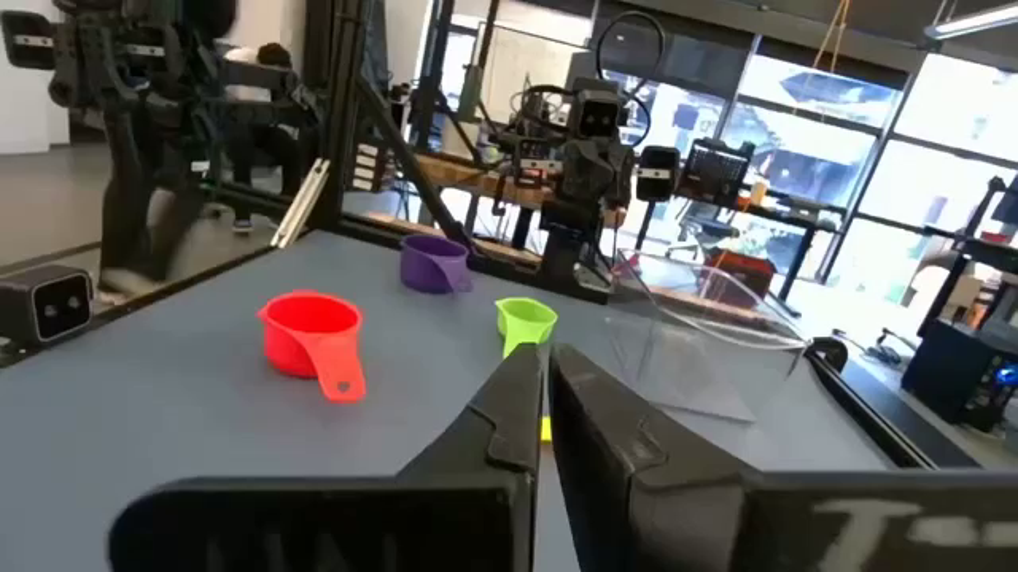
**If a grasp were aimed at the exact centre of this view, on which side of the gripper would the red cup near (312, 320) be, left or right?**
left

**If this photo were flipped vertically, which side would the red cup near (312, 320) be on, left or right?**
left

